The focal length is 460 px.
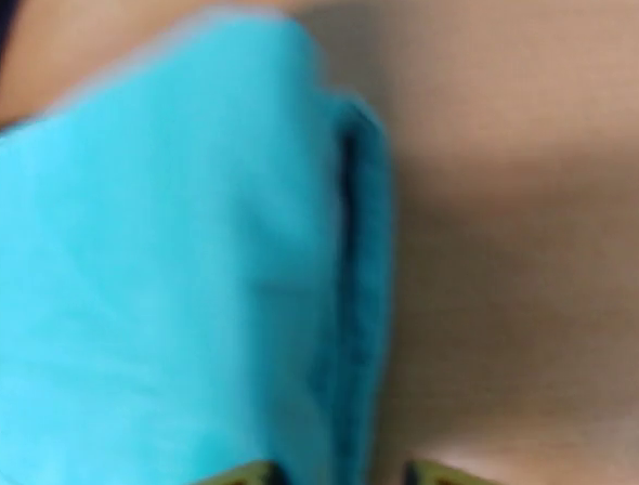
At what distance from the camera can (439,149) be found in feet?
0.459

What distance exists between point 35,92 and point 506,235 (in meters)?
0.304

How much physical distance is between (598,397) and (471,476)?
64 mm

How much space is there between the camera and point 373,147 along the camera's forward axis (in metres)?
0.140

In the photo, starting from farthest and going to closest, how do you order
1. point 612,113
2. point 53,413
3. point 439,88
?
point 53,413, point 439,88, point 612,113

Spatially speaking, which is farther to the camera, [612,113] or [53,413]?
[53,413]

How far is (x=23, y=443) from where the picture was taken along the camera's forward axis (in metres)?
0.215

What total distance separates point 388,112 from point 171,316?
0.358 feet

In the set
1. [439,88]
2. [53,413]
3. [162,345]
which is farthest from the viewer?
[53,413]

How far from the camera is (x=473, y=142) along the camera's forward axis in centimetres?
13.5

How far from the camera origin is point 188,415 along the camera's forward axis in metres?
0.162

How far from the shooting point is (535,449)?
0.386 feet

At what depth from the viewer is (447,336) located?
0.134 meters

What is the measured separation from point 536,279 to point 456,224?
0.098 ft

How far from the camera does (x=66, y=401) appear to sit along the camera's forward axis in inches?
7.73

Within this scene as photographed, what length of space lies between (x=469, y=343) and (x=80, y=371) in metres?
0.176

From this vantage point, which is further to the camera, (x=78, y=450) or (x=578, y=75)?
(x=78, y=450)

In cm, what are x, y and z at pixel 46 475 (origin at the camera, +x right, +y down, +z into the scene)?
(-16.6, 13.6, 20.4)

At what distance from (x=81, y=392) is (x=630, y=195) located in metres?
0.242

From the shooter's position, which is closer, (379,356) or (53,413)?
(379,356)

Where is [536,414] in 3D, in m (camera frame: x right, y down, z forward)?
(0.065, 0.052, 0.119)

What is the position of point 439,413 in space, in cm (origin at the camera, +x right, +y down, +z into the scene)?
(3.7, 5.3, 13.2)

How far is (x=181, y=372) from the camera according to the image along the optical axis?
6.47 inches
